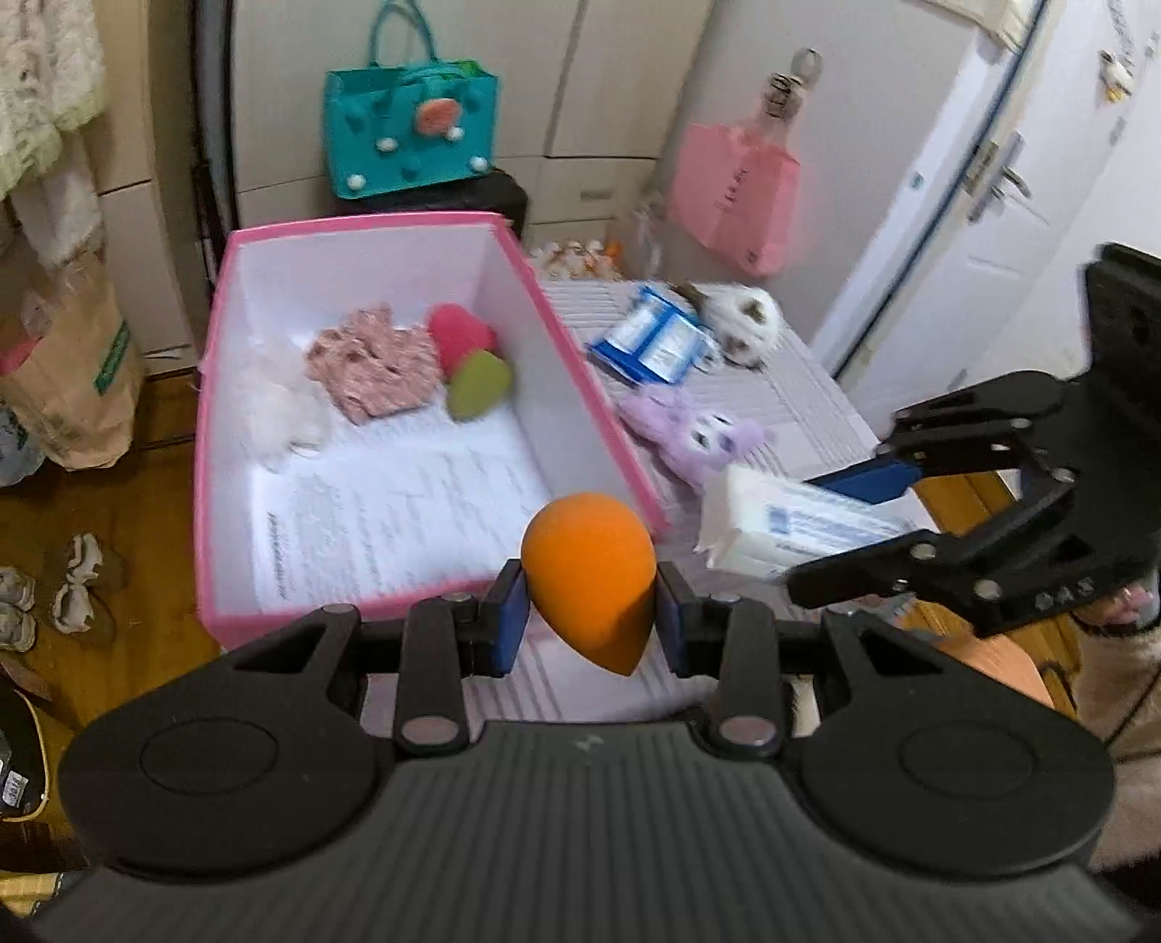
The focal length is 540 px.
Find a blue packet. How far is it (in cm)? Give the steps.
Position in the image: (659, 339)
Endpoints: (624, 319), (686, 371)
Apparent size = sqrt((686 - 624)^2 + (371 - 319)^2) = 81 px
True size: about 7.2 cm
Depth = focal length * true size / apparent size = 540 * 7.2 / 81 = 48.0 cm
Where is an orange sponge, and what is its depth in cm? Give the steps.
Position in the image: (586, 551)
Endpoints: (583, 655), (592, 493)
Apparent size = sqrt((592 - 583)^2 + (655 - 493)^2) = 162 px
True size: about 4.4 cm
Depth = focal length * true size / apparent size = 540 * 4.4 / 162 = 14.7 cm
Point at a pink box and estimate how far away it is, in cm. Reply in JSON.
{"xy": [445, 499], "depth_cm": 33.2}
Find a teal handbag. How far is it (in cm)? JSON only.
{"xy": [413, 125], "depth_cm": 72.1}
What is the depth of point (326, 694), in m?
0.062
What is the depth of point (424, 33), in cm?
72.1
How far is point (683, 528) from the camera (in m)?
0.369
